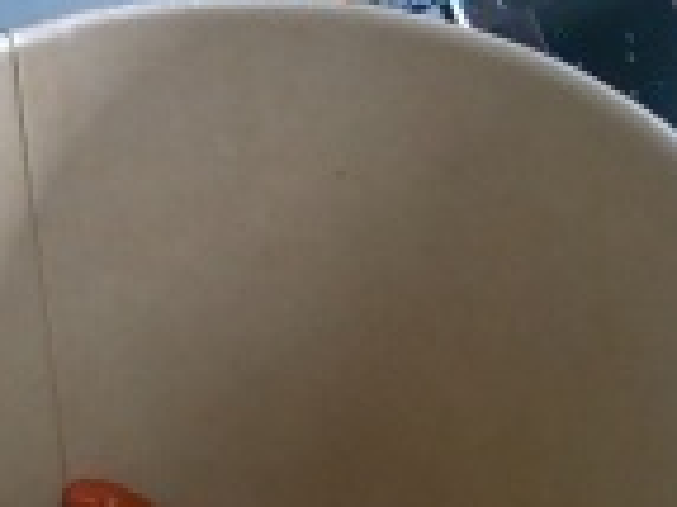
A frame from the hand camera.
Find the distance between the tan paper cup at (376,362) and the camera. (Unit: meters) 0.125 meters
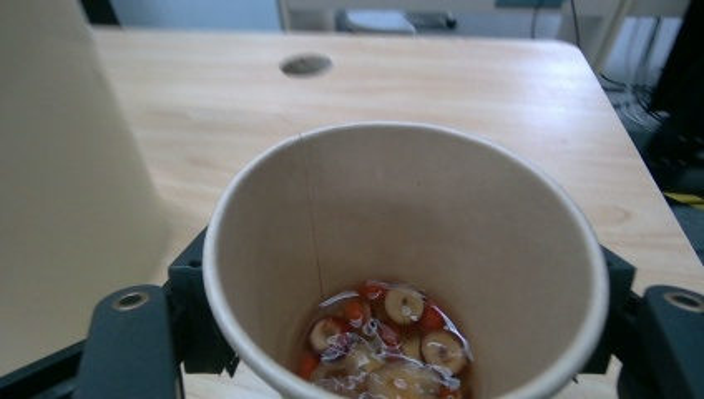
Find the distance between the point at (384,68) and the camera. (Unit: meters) 0.329 meters
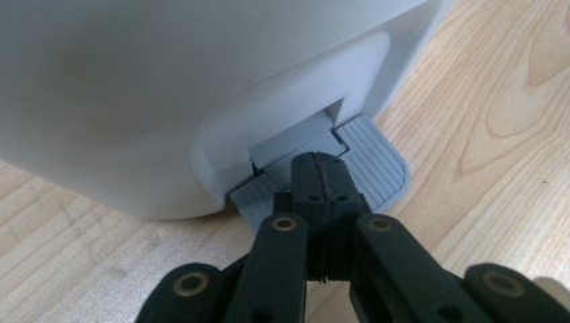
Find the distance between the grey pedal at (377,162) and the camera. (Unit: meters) 0.099 meters
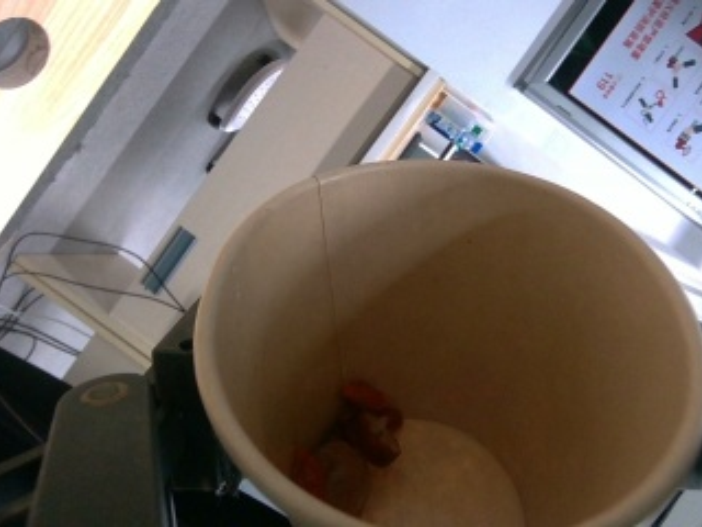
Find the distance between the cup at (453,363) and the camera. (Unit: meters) 0.137 meters
